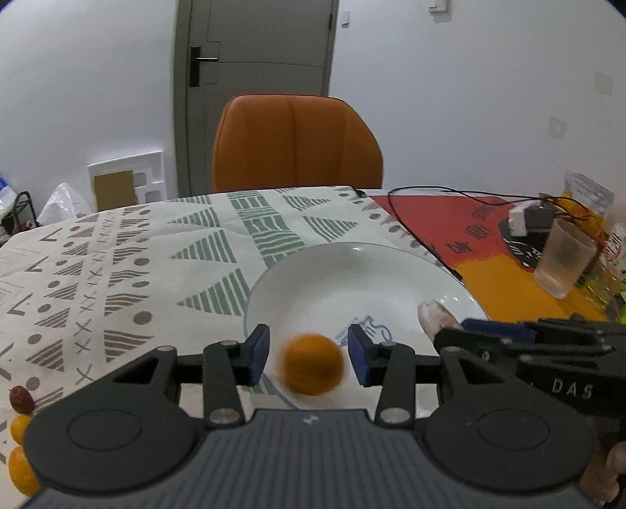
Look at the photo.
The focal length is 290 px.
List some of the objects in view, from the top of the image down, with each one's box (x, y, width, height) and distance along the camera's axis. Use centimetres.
1. gray door: [186, 0, 150, 195], 129.3 cm
2. brown leather chair: [212, 95, 171, 97], 68.8 cm
3. white power adapter: [508, 200, 47, 37], 43.6 cm
4. white plate: [244, 243, 242, 172], 27.7 cm

